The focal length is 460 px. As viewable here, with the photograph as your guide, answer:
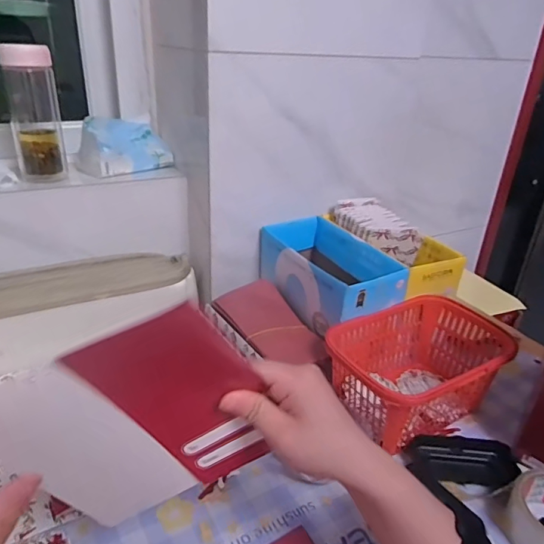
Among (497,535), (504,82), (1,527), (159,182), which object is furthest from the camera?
(504,82)

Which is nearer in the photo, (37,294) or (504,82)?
(37,294)

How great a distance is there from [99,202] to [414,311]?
500 mm

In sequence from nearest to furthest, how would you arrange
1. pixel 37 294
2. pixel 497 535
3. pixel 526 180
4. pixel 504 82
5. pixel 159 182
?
pixel 497 535
pixel 37 294
pixel 159 182
pixel 504 82
pixel 526 180

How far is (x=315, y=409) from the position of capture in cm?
30.2

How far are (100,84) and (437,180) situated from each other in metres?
0.747

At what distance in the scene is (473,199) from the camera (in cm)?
117.3

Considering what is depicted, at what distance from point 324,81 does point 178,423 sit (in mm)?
562

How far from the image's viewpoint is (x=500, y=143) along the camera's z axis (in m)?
1.117

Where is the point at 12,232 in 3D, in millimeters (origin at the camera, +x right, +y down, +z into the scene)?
(-370, -57, 660)

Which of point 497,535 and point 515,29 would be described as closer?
point 497,535

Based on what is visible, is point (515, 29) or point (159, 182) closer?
point (159, 182)

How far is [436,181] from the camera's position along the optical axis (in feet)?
3.582

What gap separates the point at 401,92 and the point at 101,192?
20.55 inches

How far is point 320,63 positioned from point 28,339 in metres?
0.568

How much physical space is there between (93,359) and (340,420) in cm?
16.2

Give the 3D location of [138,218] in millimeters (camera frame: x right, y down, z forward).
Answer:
(-216, -86, 748)

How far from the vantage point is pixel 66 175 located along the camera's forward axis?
2.316 ft

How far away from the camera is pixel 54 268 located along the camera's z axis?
0.691m

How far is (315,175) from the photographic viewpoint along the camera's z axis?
2.486ft

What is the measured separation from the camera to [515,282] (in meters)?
1.554

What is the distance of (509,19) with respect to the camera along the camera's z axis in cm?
95.5

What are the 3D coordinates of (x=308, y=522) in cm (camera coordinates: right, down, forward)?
(3.6, 25.0, 46.2)
